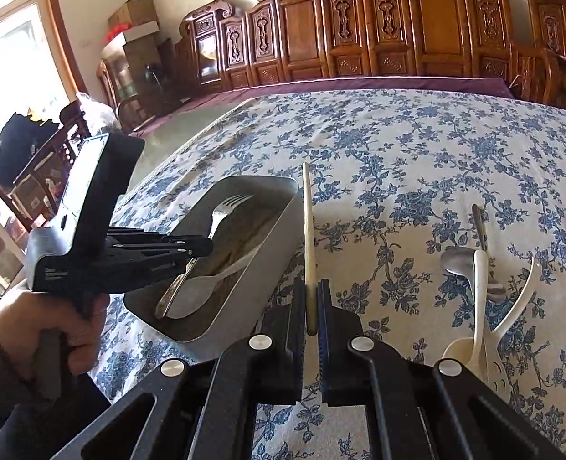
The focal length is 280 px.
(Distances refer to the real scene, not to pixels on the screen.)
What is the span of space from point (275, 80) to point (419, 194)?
1.401 meters

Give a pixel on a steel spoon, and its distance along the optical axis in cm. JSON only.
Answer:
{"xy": [458, 265], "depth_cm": 22.4}

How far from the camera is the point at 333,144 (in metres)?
0.460

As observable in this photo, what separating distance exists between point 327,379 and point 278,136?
525 millimetres

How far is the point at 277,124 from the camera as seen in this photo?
596 millimetres

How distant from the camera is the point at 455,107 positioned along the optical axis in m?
0.469

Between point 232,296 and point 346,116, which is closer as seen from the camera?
point 232,296

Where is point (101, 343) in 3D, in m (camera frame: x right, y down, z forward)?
(-0.227, 0.141, 0.274)

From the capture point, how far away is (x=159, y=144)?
77.1cm

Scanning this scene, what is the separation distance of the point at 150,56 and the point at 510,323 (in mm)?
2320

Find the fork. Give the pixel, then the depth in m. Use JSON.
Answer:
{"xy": [217, 214], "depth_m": 0.336}

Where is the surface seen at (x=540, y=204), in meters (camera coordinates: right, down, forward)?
(0.314, -0.028, 0.236)

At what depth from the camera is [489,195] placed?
0.902ft

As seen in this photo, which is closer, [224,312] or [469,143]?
[224,312]

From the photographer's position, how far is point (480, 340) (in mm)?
157

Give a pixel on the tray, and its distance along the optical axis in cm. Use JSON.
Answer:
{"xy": [267, 258], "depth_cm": 25.3}

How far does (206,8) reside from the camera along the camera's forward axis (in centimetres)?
137.1

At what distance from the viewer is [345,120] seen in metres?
0.526

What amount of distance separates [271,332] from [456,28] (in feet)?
4.542

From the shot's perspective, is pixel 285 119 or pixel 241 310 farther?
pixel 285 119
